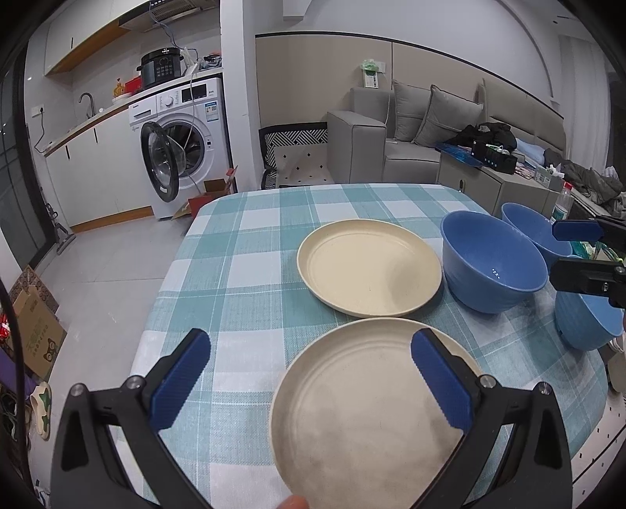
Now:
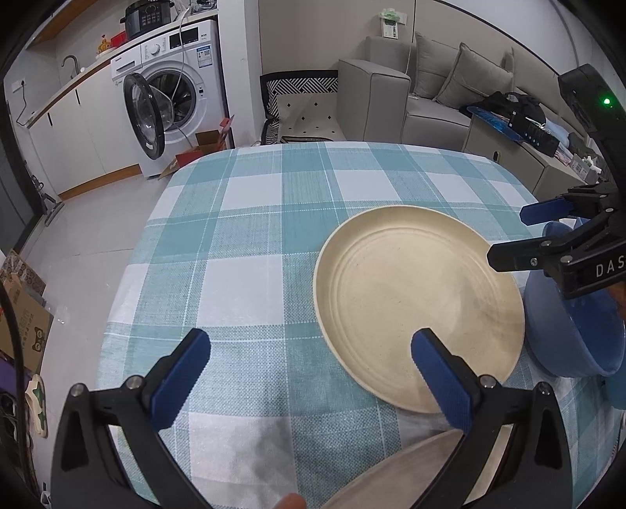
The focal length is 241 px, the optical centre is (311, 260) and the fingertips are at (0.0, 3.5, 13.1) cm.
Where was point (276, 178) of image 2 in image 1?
[276, 211]
